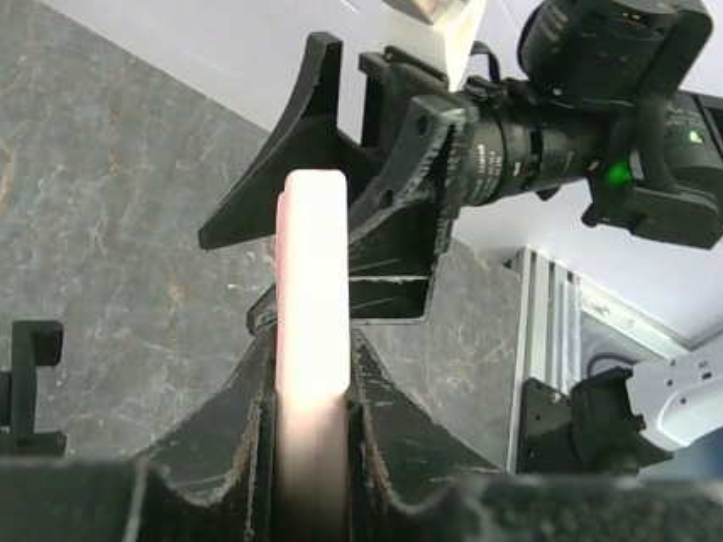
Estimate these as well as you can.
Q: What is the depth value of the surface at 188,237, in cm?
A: 64.1 centimeters.
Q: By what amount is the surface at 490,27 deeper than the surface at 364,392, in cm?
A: 58.8 centimeters.
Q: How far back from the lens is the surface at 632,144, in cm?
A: 33.0 centimeters.
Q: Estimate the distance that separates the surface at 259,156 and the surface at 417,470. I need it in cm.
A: 27.8 centimeters.
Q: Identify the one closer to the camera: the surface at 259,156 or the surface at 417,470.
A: The surface at 417,470.
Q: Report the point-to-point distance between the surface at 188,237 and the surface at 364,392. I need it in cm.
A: 56.4 centimeters.
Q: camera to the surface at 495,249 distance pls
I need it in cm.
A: 90.7 centimeters.
